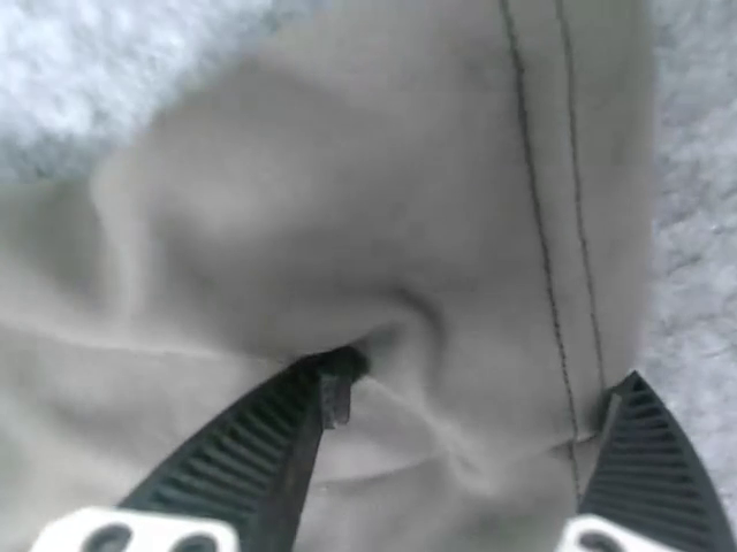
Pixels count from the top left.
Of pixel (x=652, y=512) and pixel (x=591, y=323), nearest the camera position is pixel (x=652, y=512).
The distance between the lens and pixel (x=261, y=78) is 82mm.
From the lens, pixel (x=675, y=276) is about 101mm away.
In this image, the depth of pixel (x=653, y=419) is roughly 98mm.
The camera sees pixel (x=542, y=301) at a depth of 102mm.
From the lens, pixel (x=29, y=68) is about 85mm away.
